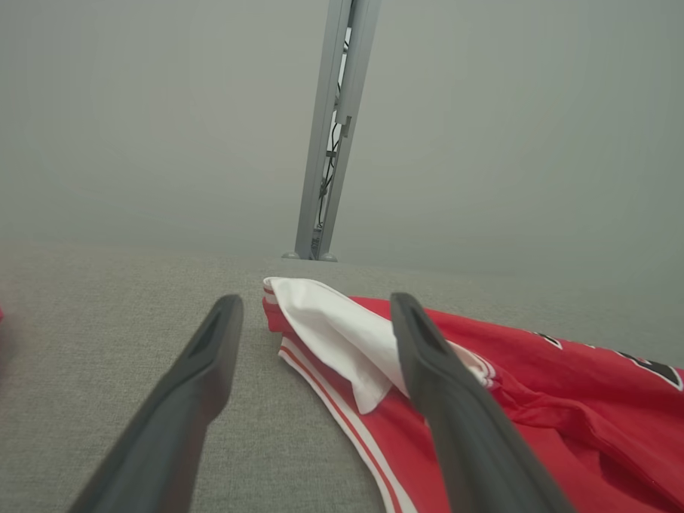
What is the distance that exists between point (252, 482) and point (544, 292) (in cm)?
43.9

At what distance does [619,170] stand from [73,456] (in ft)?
3.072

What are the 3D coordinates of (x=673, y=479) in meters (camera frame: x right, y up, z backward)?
(0.184, -0.123, -0.196)

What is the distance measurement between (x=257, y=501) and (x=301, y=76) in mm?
580

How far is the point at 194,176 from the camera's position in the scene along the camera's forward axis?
62.3 centimetres

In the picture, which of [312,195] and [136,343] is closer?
[136,343]

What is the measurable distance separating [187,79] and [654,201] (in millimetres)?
934

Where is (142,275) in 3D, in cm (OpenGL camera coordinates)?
(-18.4, -1.8, -32.9)

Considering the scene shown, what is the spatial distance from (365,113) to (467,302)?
1.265 feet

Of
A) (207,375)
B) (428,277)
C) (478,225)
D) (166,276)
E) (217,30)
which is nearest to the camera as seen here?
(207,375)

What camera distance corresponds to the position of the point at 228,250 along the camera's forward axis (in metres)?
0.690

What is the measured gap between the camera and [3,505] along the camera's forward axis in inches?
5.56

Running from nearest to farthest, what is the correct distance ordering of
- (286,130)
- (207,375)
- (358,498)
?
1. (207,375)
2. (358,498)
3. (286,130)

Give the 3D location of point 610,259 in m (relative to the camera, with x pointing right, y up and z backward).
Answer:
(0.602, -0.008, -0.846)

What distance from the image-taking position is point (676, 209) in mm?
809

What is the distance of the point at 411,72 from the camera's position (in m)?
0.621

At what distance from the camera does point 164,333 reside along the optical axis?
259 mm

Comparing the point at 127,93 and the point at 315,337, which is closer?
the point at 315,337

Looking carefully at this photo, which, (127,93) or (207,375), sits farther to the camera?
(127,93)

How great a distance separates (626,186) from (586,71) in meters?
0.261

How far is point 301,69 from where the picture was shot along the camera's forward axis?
583 mm

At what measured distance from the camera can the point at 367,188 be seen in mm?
697

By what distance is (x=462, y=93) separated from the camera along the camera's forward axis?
0.647 metres
